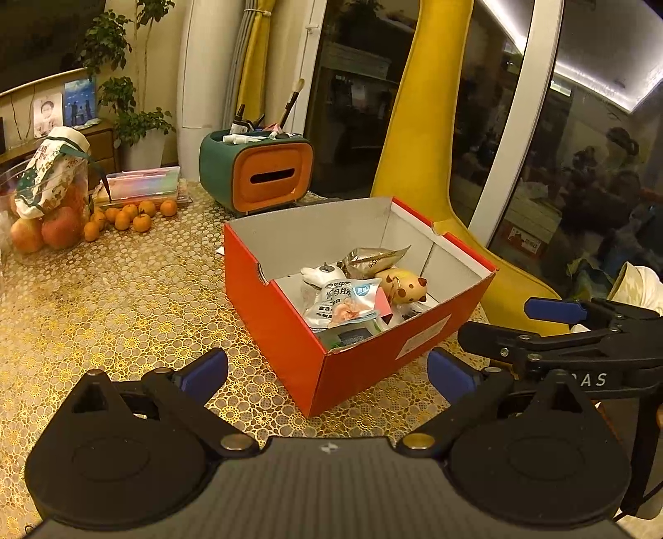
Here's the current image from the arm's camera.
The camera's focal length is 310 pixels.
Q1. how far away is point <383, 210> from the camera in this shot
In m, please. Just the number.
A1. 0.488

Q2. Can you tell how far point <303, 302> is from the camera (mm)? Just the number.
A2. 412

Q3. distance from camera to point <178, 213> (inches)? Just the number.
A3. 21.7

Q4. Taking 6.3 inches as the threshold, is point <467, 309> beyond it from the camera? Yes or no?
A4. yes

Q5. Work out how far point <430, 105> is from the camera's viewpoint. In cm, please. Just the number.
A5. 53.4

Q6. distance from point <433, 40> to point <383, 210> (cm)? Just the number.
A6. 38.3

